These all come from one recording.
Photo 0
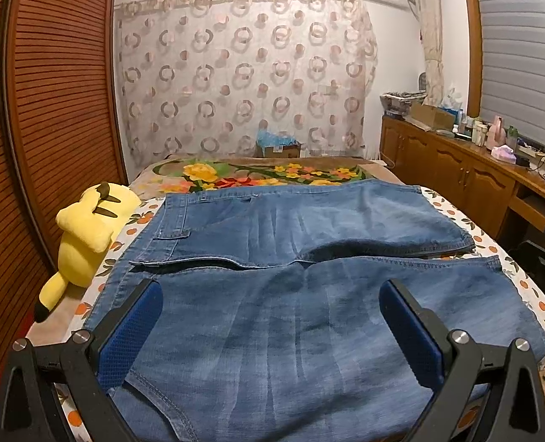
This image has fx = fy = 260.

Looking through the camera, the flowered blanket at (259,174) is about 137.1cm away.
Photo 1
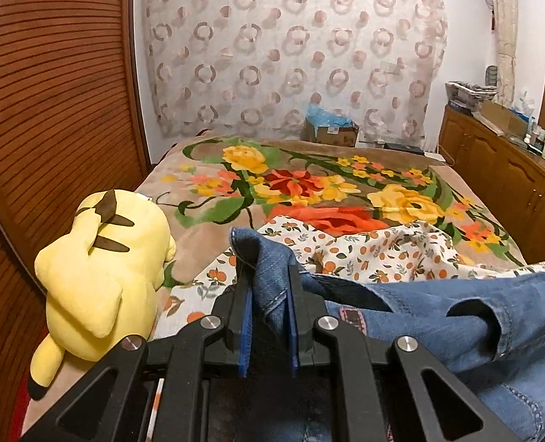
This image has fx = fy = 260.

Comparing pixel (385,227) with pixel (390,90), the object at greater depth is pixel (390,90).
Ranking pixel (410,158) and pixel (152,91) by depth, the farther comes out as pixel (152,91).
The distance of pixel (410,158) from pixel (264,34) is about 124.0cm.
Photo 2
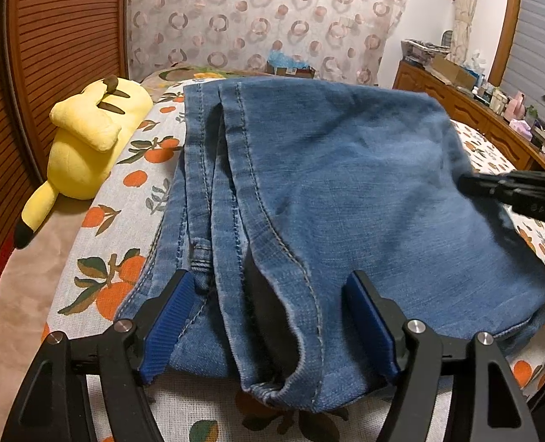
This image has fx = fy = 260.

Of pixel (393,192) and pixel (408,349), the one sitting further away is pixel (393,192).
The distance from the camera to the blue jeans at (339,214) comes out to 14.2cm.
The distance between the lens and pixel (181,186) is 15.0cm.
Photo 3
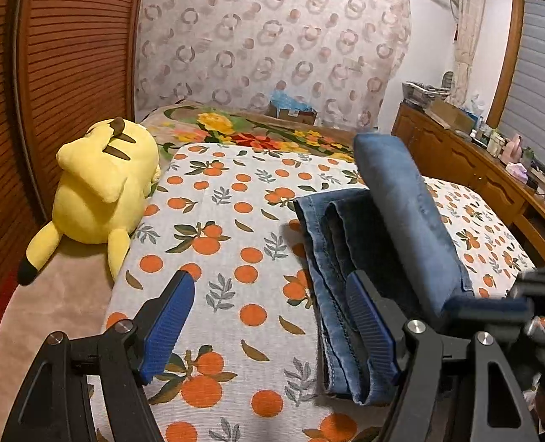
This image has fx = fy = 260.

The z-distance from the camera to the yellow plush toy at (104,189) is 42.3cm.
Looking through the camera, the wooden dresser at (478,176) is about 126.7cm away.
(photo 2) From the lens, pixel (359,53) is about 177.7cm away.
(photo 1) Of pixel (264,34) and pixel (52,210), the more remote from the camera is pixel (264,34).
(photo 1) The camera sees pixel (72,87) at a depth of 49.1cm.
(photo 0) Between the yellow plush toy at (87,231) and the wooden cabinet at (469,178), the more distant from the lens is the wooden cabinet.
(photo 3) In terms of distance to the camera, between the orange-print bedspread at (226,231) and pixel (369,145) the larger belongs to the orange-print bedspread at (226,231).
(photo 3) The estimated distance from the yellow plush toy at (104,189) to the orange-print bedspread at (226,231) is 32.4cm.
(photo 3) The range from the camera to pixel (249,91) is 190.1cm.
